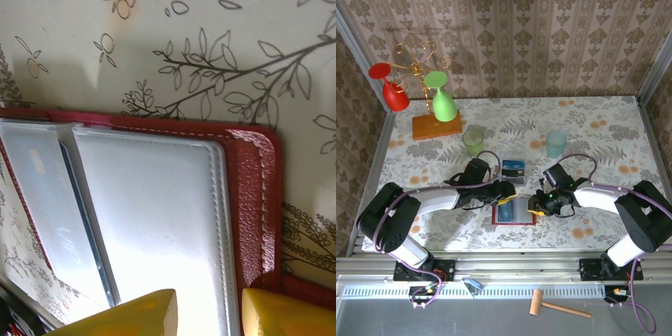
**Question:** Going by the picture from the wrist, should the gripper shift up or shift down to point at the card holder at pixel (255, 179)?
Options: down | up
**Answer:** up

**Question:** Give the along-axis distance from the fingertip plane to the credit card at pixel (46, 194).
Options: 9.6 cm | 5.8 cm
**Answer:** 5.8 cm

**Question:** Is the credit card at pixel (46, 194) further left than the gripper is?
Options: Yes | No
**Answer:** Yes

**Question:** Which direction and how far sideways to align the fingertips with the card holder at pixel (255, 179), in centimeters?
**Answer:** right: 1.1 cm

